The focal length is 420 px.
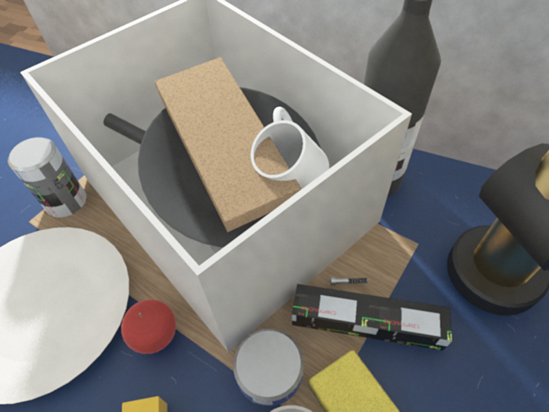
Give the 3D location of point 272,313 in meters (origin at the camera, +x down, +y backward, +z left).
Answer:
(0.146, -0.574, 0.002)

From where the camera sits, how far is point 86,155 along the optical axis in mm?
515

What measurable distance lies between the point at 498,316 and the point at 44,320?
0.62 meters

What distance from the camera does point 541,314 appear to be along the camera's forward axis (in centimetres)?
56.3

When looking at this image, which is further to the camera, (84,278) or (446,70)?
(446,70)

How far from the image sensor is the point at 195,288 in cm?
43.1

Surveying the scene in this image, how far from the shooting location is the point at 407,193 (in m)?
0.69

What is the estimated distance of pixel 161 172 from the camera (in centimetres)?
55.6

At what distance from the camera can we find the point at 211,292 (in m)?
0.41

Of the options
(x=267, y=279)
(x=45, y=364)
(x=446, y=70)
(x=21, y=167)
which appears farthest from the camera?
(x=446, y=70)

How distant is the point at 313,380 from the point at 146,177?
0.33 m

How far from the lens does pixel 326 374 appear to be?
0.50 metres

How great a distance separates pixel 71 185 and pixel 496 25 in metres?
0.76

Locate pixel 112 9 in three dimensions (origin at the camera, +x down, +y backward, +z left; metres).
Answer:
(-0.488, -1.050, 0.405)

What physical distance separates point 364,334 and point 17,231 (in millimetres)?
557

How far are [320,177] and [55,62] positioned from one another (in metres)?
0.41

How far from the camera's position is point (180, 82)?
56.9 centimetres

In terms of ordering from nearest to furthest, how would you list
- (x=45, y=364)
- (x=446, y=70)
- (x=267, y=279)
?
1. (x=267, y=279)
2. (x=45, y=364)
3. (x=446, y=70)

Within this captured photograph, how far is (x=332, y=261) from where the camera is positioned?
0.61m

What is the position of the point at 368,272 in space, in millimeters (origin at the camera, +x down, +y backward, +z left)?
(95, -608, -136)

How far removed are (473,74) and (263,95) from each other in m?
0.46

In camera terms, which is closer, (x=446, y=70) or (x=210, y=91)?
(x=210, y=91)

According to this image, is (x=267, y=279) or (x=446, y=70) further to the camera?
(x=446, y=70)
